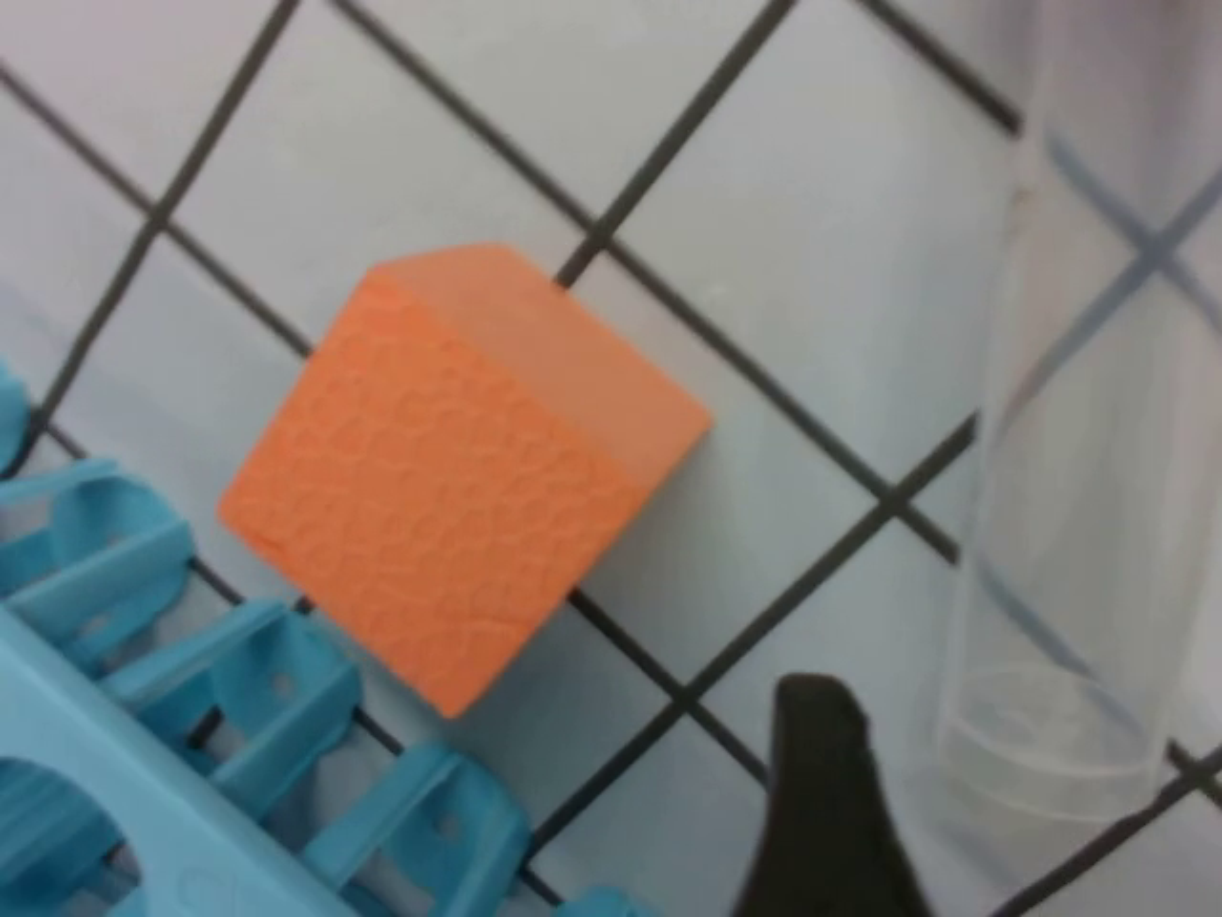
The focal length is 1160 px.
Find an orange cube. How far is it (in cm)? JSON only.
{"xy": [461, 497], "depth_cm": 12.4}
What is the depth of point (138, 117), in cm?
16.6
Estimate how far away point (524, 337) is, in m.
0.129
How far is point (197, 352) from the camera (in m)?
0.173
